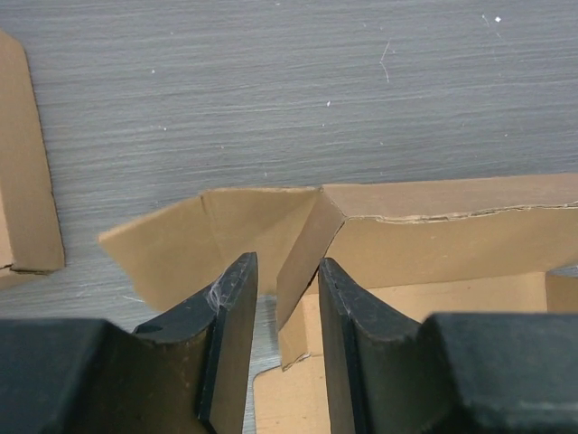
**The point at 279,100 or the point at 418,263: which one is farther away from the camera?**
point at 279,100

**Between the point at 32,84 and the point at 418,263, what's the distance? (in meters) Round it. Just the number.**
0.44

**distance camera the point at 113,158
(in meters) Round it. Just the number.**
0.37

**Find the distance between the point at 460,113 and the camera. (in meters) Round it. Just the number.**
0.42

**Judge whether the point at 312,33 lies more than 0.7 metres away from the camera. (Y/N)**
N

